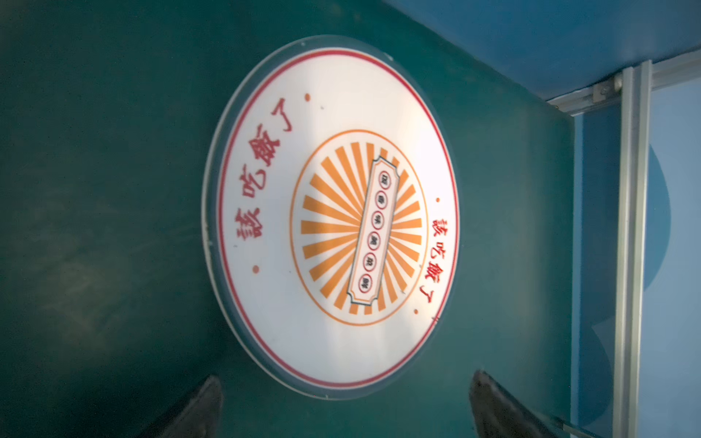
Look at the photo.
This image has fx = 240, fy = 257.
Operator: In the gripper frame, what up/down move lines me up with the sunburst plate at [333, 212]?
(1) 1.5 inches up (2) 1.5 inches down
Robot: 1
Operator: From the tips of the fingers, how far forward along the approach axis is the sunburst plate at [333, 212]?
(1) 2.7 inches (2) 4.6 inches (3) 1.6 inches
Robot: 1
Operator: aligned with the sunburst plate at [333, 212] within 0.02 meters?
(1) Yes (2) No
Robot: 2
